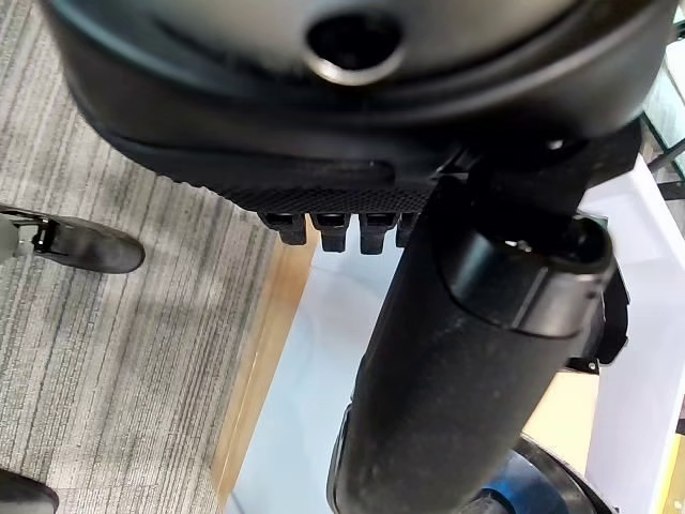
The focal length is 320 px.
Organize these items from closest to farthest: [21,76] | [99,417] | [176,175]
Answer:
[176,175]
[21,76]
[99,417]

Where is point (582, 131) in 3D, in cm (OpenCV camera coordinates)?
(3.4, -2.2, 5.0)

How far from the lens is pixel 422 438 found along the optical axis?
0.07 metres

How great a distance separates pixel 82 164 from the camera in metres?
0.44

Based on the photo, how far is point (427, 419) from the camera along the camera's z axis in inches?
2.86

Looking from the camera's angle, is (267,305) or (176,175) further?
(267,305)

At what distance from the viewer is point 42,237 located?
0.42 metres

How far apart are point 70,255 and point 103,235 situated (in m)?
0.05

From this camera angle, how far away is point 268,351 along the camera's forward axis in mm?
510

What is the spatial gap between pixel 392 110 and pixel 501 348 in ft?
0.15

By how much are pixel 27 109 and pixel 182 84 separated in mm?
569

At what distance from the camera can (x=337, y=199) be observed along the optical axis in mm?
93

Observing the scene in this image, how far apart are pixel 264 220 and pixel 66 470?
0.59m

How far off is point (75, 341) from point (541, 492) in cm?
57.2

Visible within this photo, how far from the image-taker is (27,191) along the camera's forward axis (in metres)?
0.41

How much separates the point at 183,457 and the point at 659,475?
2.127 feet

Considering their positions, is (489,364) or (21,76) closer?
(489,364)

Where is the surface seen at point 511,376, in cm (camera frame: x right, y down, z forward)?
(3.0, 2.0, 6.5)

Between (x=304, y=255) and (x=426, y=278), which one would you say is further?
(x=304, y=255)

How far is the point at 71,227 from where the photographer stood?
427mm

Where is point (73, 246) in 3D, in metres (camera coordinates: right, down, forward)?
(-0.377, -0.035, 0.428)

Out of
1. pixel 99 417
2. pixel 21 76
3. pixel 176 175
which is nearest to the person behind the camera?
pixel 176 175

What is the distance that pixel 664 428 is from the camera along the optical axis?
0.37 m
